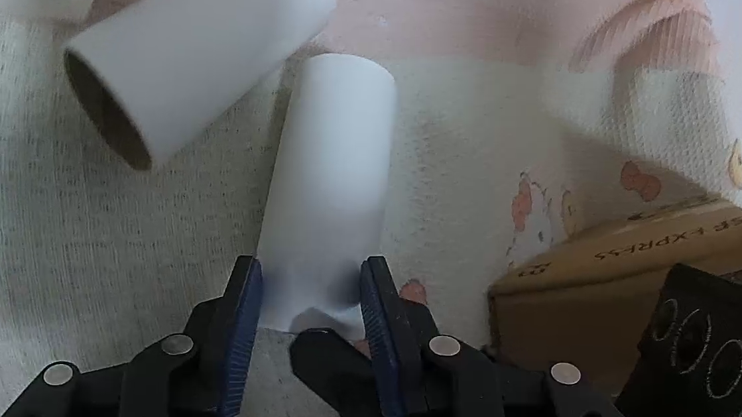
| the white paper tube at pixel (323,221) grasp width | 41 millimetres |
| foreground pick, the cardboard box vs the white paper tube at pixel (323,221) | the white paper tube |
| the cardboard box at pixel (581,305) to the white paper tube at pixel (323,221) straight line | 180 millimetres |
